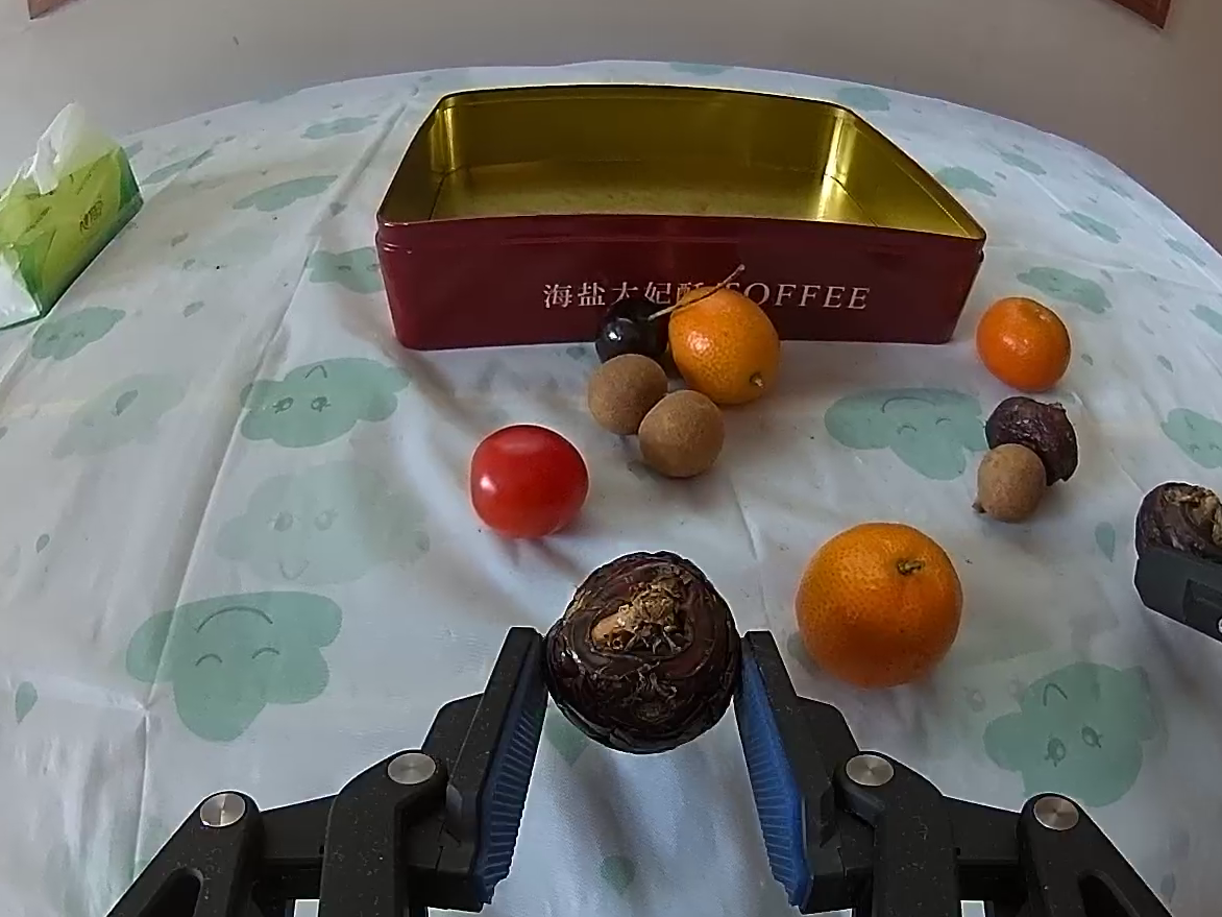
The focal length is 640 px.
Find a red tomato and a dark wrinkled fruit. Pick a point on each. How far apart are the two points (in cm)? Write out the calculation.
Red tomato: pixel (527, 473), depth: about 16.0 cm
Dark wrinkled fruit: pixel (642, 651), depth: about 10.6 cm
Offset across the image: about 4.2 cm
Depth offset = 16.0 - 10.6 = 5.4 cm
Distance = sqrt(offset across the image^2 + depth offset^2) = sqrt(4.2^2 + 5.4^2) = 6.8 cm
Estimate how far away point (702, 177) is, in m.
0.335
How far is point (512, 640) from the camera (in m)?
0.113
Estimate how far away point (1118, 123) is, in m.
0.642
